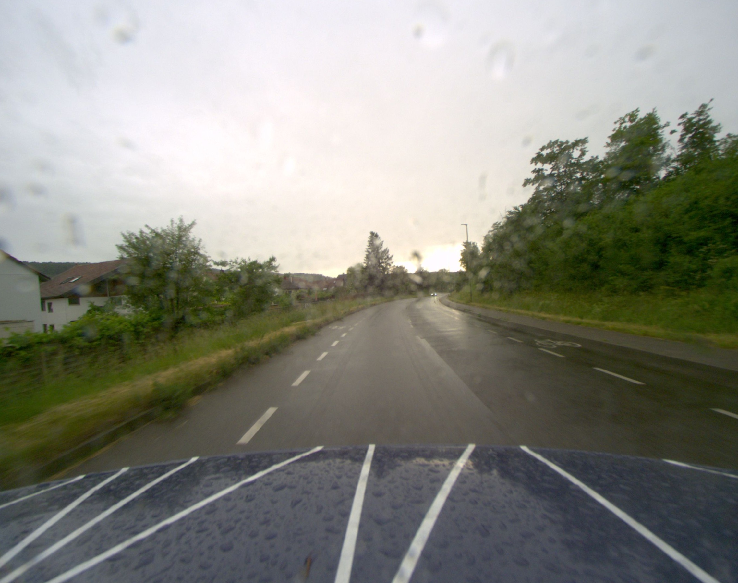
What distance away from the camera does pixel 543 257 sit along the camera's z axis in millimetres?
18640

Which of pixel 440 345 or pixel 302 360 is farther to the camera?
pixel 440 345

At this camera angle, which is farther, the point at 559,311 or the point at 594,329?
the point at 559,311

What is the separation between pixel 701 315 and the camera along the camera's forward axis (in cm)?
813

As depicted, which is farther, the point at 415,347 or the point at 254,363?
the point at 415,347

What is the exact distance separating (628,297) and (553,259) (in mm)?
4593

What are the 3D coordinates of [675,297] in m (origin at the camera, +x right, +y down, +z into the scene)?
(10.14, 0.20, 9.62)

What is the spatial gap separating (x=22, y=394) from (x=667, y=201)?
1965 cm

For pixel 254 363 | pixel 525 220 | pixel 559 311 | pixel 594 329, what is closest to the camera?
pixel 254 363

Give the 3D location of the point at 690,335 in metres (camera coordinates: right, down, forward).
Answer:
(8.56, 1.19, 7.72)

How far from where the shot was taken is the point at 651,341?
25.1 feet

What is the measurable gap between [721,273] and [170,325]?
20.8 meters

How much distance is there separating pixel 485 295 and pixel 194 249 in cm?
2261

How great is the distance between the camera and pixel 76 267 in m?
45.7

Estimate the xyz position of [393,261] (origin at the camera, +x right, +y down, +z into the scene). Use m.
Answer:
(6.06, -7.50, 73.82)

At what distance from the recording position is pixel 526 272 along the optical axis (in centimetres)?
2037

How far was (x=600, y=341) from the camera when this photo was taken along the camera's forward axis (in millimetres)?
8011

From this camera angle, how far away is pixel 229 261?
15407mm

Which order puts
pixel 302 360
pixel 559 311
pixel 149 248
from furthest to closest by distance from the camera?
pixel 559 311 > pixel 149 248 > pixel 302 360

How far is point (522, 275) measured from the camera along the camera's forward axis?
839 inches

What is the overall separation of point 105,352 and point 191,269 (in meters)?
5.47

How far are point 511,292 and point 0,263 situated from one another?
34.4 m

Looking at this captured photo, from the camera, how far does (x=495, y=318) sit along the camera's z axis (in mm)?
15097
